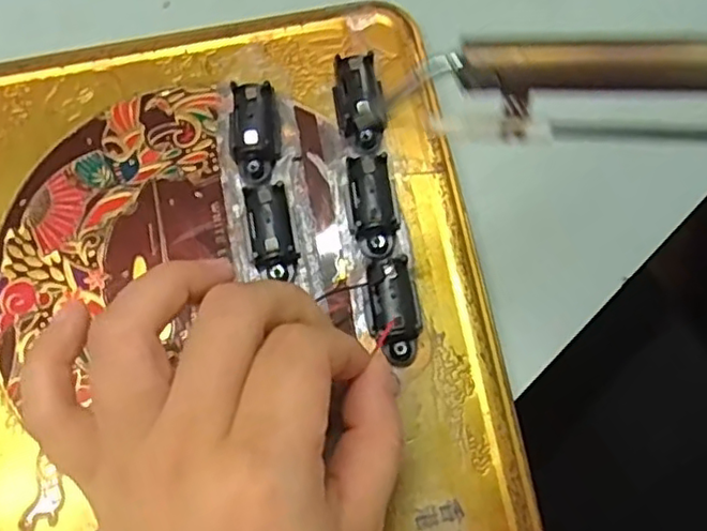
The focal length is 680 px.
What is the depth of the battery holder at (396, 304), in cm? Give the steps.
Edge pixels: (380, 260), (405, 367)
Physical size: about 3.7 cm
Size in pixels = sqrt((405 - 380)^2 + (367 - 260)^2) = 110 px
Distance = focal length * physical size / size in pixels = 680 * 3.7 / 110 = 22.9 cm
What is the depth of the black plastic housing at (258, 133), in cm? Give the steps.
Edge pixels: (253, 83), (255, 186)
Physical size: about 3.7 cm
Size in pixels = sqrt((255 - 253)^2 + (186 - 83)^2) = 103 px
Distance = focal length * physical size / size in pixels = 680 * 3.7 / 103 = 24.4 cm
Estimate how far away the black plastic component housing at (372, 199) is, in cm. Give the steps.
Edge pixels: (365, 156), (379, 258)
Physical size: about 3.6 cm
Size in pixels = sqrt((379 - 365)^2 + (258 - 156)^2) = 103 px
Distance = focal length * physical size / size in pixels = 680 * 3.6 / 103 = 23.8 cm
